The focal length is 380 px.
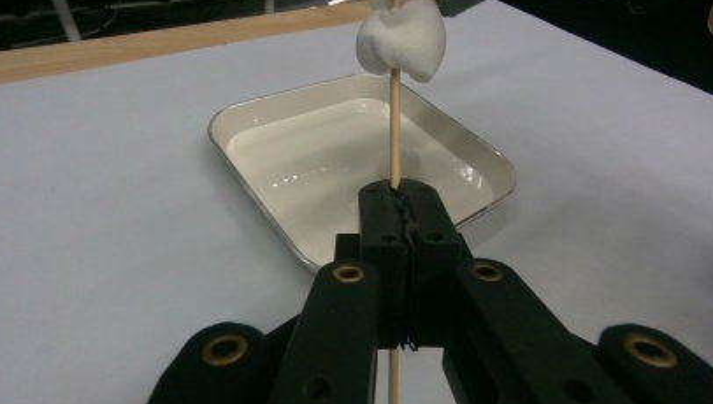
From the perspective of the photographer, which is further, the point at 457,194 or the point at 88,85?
the point at 88,85

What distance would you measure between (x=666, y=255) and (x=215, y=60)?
35.4 cm

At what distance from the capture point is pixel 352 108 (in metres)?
0.291

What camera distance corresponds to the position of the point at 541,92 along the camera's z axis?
13.89 inches

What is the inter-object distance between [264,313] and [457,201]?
0.430 ft

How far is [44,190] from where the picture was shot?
20.3 cm

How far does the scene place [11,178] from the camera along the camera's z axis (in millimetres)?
207

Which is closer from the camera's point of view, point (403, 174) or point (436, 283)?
point (436, 283)

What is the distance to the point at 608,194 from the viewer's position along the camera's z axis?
26.0 centimetres

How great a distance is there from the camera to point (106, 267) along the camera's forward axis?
17.6 cm

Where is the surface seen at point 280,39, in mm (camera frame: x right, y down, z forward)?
(-73, -156, 364)

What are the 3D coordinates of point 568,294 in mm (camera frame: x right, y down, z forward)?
(110, 48, 197)

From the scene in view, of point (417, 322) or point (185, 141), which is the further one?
point (185, 141)

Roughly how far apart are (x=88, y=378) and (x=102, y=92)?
0.210 m

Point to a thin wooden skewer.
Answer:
[394, 132]

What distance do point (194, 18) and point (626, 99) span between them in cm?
186.4

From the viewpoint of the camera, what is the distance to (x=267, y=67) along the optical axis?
32.3 centimetres

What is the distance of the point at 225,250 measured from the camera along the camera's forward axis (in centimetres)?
19.1
